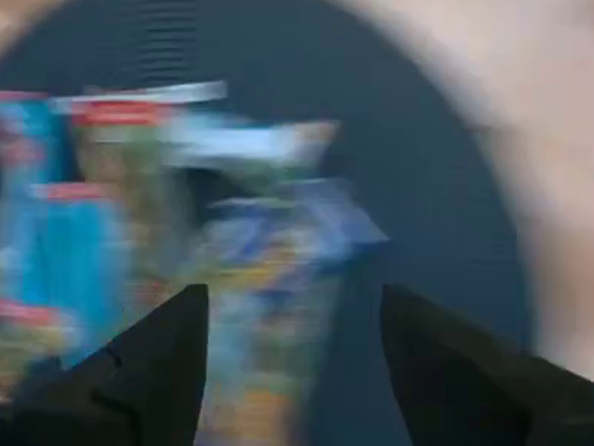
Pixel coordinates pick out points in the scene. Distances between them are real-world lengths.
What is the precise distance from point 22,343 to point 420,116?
0.816ft

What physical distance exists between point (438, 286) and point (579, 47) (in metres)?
0.11

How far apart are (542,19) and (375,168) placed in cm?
8.8

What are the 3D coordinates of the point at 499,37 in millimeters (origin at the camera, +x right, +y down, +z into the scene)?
(83, -77, 215)

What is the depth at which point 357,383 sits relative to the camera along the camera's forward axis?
9.36 inches

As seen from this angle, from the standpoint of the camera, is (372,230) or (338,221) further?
(372,230)

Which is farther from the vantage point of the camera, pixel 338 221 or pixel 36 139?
pixel 36 139

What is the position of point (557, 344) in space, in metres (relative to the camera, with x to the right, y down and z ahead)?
(0.106, 0.050, 0.216)

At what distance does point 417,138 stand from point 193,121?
100mm

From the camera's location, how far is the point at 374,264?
0.23m

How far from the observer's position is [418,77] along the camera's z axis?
0.731ft

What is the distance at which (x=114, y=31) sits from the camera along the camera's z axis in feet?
0.86

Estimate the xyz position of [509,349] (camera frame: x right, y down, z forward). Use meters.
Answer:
(0.032, 0.019, 0.079)

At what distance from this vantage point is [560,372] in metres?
0.07

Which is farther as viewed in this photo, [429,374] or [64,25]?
[64,25]

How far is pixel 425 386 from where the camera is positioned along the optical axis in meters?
0.09

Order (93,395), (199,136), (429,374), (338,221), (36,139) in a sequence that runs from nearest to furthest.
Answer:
1. (93,395)
2. (429,374)
3. (338,221)
4. (199,136)
5. (36,139)

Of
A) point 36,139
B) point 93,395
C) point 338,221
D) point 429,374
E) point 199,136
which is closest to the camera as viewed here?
point 93,395

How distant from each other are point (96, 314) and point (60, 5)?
177 mm

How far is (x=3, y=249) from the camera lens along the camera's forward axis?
0.868 feet

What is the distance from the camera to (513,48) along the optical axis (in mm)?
214

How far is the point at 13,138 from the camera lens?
28.7 centimetres

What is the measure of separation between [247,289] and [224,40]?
125 millimetres
